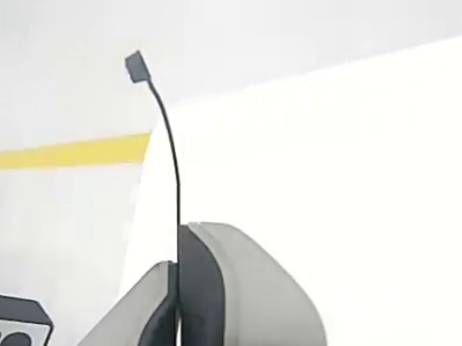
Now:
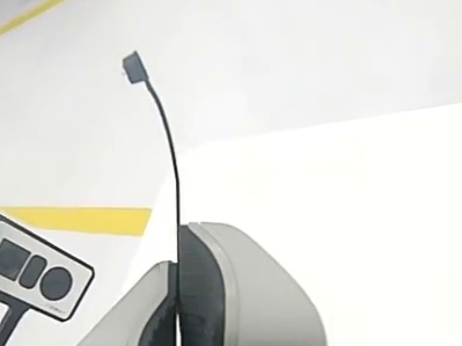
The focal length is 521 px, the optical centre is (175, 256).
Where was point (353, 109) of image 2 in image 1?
out of view
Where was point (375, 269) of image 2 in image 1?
[342, 236]
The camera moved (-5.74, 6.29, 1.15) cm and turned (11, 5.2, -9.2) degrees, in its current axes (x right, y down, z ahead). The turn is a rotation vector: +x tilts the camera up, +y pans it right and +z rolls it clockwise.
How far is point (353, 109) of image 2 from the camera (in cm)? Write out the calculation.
Match in image 1: out of view, so can't triangulate
Depth ≈ 132.6 cm
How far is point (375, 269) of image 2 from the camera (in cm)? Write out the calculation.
Match in image 1: (342, 236)
Lens distortion: small
Without the rotation = (342, 236) rotated by (-11, -5.2, 9.2) degrees = (286, 359)
Parallax in y = 359 − 269 = 90 px
Pixels from centre = 359 − 256 = 103 px
Depth = (focal length × move down − pixels from centre × move ahead) ÷ parallax = (521 × 6.29 − 103 × 1.15) ÷ 90 = (3277.09 − 118.45) ÷ 90 = 3158.64 ÷ 90 = 35.1 cm
